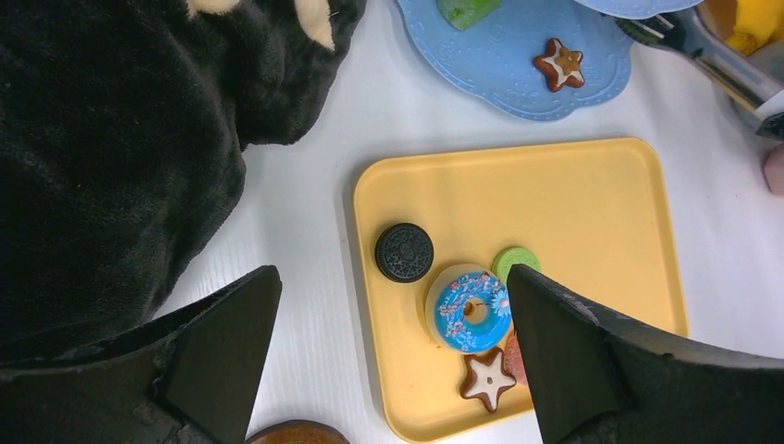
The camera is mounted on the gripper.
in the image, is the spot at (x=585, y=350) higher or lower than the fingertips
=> The spot at (x=585, y=350) is lower in the image.
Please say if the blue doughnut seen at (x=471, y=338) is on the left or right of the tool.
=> Right, as far as I can tell.
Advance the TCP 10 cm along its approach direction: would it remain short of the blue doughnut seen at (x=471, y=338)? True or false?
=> false
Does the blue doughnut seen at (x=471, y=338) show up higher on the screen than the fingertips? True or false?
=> False.
